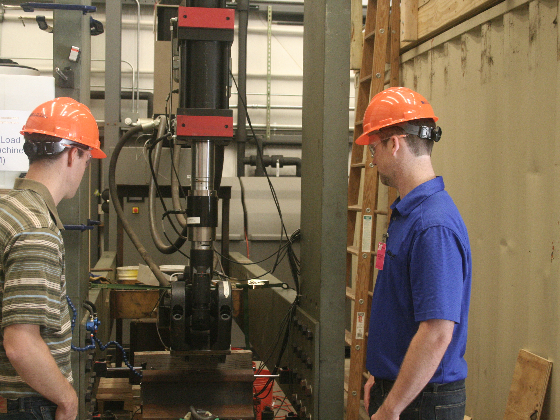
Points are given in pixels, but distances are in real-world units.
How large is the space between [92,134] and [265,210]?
10.3ft

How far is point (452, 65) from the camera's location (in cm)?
273

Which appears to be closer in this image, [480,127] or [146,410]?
[146,410]

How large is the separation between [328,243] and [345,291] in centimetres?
20

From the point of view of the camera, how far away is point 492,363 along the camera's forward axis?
2.33 metres

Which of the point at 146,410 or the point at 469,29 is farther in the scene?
the point at 469,29

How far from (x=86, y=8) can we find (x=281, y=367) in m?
1.83

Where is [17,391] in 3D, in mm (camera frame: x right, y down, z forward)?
(-619, 428, 1146)

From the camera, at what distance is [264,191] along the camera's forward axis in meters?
4.69

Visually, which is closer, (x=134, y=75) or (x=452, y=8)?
(x=452, y=8)

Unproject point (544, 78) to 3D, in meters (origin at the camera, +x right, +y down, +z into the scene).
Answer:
(1.08, -0.54, 2.03)

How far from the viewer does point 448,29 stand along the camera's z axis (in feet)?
9.05

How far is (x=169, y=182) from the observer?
3.58 metres

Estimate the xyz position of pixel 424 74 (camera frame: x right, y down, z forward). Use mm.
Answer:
(891, -833, 3039)

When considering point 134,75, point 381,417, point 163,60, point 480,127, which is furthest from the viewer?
point 134,75

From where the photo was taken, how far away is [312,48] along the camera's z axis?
80.0 inches

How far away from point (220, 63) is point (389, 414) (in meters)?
1.37

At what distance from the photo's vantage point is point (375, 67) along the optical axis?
9.36 ft

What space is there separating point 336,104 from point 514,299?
1.17 m

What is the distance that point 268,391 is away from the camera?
279cm

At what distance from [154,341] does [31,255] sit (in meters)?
2.42

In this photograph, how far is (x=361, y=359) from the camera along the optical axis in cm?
287

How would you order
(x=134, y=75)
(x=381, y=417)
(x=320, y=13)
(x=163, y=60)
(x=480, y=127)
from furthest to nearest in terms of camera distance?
(x=134, y=75)
(x=163, y=60)
(x=480, y=127)
(x=320, y=13)
(x=381, y=417)
